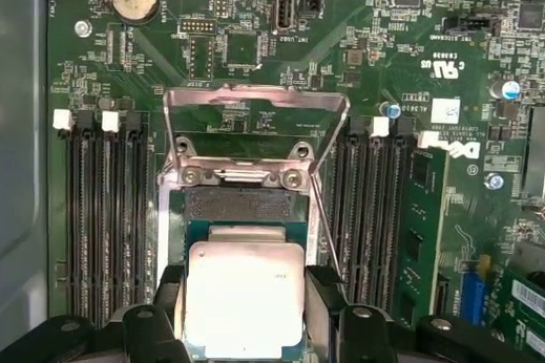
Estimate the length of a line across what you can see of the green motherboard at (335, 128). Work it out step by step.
Real size ~ 22.1 cm
Endpoints: (53, 128), (529, 129)
Size in the image = sqrt((529 - 53)**2 + (129 - 128)**2) = 476 px
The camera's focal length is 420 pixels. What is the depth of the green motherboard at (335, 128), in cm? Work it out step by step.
Depth = focal length * real size / size in the image = 420 * 22.1 / 476 = 19.5 cm
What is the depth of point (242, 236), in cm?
15.6
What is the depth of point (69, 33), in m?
0.191
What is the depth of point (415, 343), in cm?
10.7
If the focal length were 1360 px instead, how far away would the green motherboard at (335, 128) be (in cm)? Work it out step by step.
Depth = focal length * real size / size in the image = 1360 * 22.1 / 476 = 63.1 cm
